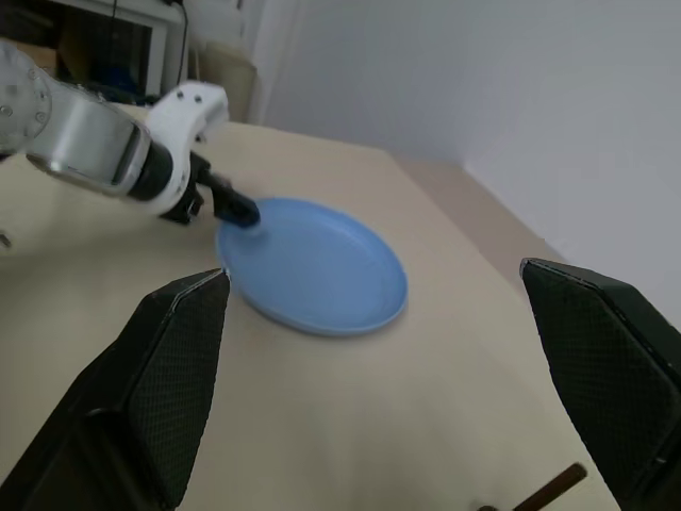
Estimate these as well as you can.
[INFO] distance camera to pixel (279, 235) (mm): 450
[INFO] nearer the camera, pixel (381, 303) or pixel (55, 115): pixel (55, 115)
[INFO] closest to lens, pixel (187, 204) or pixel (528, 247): pixel (187, 204)
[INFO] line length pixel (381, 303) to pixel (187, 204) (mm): 200
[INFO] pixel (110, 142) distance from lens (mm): 271
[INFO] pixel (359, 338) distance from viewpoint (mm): 375
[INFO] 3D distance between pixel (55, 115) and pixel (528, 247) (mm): 641
